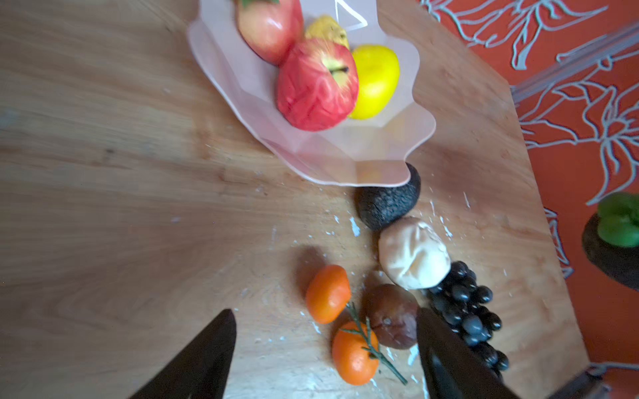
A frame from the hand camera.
the pale pink fruit bowl at pixel (356, 154) left-right offset from the fingertips (m; count right as positive): +0.037
the dark avocado at pixel (384, 204) left-right offset from the fingertips (m; positive means right): +0.063
the red wrinkled fruit at pixel (318, 82) left-right offset from the fingertips (m; positive means right): -0.004
the big lemon at pixel (376, 59) left-right offset from the fingertips (m; positive means right): +0.054
viewer distance to the pale pink fruit bowl at pixel (356, 154) (m): 0.246
the dark avocado at pixel (384, 204) z-depth (m): 0.226
the red wrinkled fruit at pixel (318, 82) approach-axis distance ahead of gripper (m): 0.141
forward reach from the jaw tips to the big lemon at pixel (376, 59) (m): 0.197
